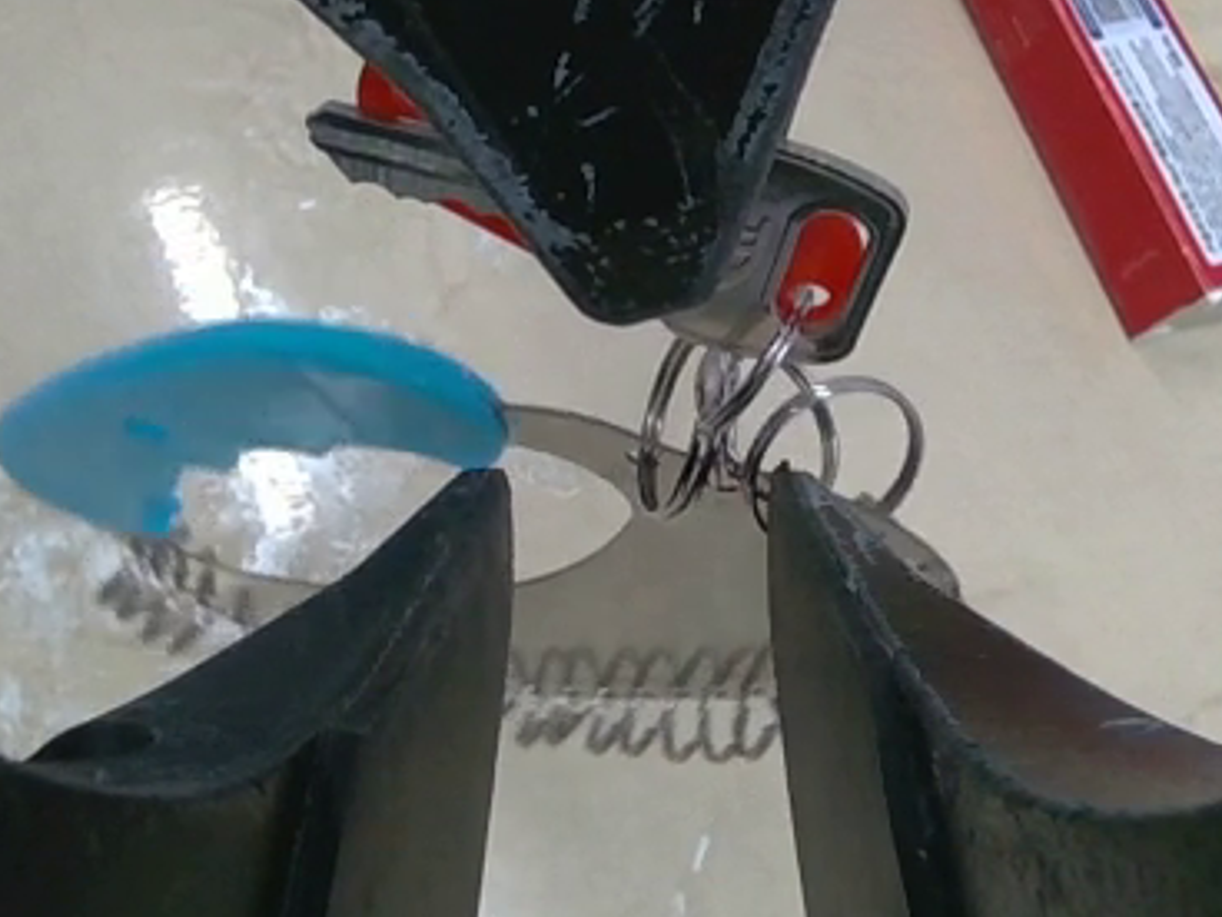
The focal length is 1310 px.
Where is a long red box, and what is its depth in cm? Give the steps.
Location: (1170, 204)
Endpoints: (1024, 119), (1184, 39)
Apparent span = √((1184 - 1024)² + (119 - 39)²) = 179 px
True span ≈ 6.2 cm
Depth = focal length × true span / apparent span = 1310 × 6.2 / 179 = 45.4 cm
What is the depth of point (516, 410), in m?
0.370
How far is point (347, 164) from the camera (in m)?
0.117
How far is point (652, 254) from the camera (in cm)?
10.8
